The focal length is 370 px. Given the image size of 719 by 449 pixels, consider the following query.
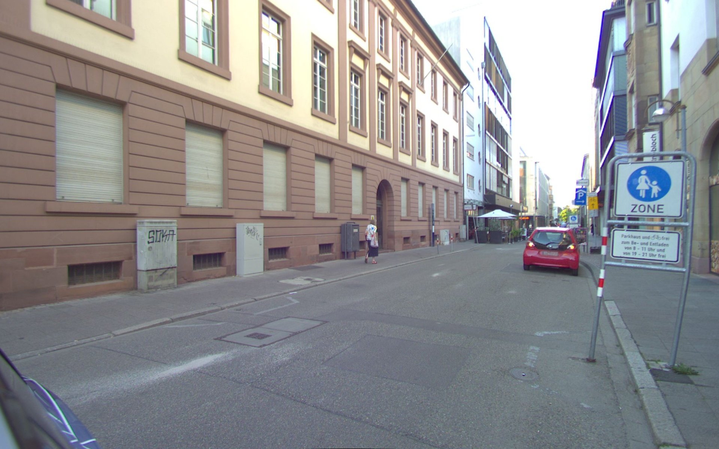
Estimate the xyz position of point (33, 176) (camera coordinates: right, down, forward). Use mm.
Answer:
(-5710, -804, 6664)

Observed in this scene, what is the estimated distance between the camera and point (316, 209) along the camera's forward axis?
47.2ft

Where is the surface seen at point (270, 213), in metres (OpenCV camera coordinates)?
(-2.64, -0.30, 11.77)

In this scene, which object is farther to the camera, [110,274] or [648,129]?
[648,129]

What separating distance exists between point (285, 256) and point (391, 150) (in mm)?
9861

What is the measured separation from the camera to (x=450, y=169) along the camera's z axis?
29608mm

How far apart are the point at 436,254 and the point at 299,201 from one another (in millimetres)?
9052

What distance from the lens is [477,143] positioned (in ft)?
125

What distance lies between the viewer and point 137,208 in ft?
27.0

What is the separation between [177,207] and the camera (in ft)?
29.7

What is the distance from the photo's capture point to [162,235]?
27.3 ft

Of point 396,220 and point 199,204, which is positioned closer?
point 199,204

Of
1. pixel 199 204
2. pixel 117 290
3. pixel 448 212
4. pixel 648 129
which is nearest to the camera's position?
pixel 117 290

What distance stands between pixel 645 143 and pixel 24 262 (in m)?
19.1

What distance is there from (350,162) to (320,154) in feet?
7.21

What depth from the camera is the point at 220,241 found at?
397 inches

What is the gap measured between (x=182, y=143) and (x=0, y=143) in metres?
3.43

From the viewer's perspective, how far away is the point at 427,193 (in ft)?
80.7

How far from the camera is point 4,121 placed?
20.7 feet

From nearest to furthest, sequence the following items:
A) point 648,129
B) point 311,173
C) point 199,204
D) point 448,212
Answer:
point 199,204 → point 311,173 → point 648,129 → point 448,212

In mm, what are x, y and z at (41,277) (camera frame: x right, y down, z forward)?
(-5608, 936, 6698)

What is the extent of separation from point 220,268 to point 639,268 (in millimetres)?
12637

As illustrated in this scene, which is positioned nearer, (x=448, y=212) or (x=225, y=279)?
(x=225, y=279)
